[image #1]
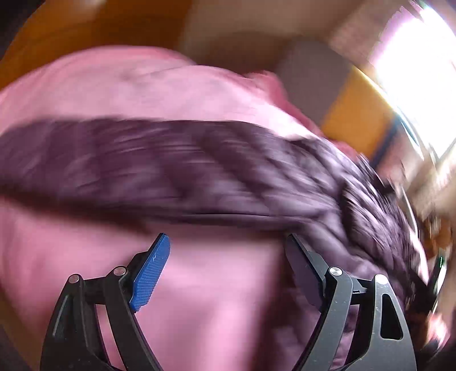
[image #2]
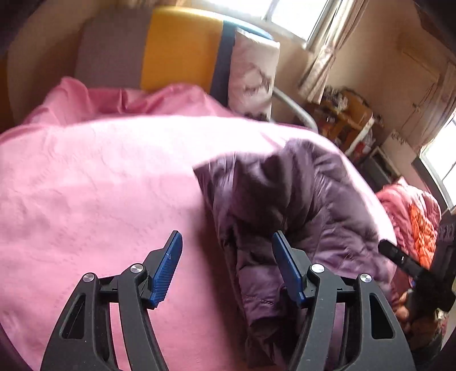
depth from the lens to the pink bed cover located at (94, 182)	19.5cm
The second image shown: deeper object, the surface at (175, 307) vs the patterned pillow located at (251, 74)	The patterned pillow located at (251, 74)
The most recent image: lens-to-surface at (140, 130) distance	29.6cm
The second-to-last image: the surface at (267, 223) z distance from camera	16.3cm
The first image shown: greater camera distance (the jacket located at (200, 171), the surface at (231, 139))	The surface at (231, 139)
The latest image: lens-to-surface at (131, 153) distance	25.2cm
